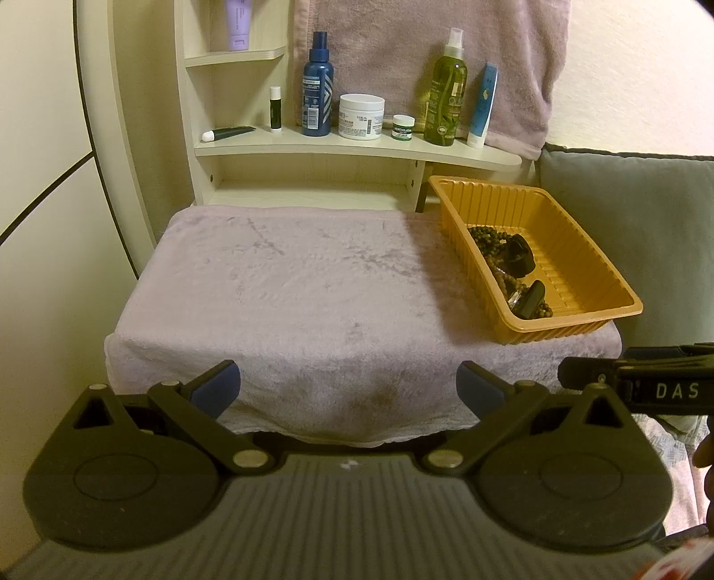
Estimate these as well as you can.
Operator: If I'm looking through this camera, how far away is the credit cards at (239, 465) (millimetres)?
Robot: Not in frame.
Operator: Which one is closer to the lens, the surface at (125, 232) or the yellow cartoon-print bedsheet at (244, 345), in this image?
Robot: Not in view.
